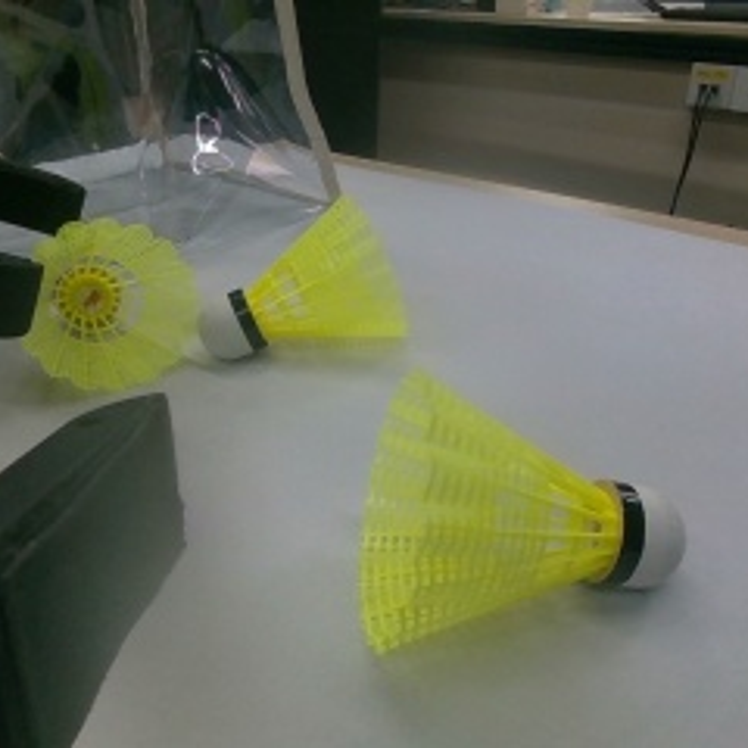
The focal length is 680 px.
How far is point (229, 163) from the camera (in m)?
0.43
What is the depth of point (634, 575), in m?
0.17
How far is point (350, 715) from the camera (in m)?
0.15
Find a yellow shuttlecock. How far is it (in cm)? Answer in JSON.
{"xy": [110, 335], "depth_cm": 25.4}
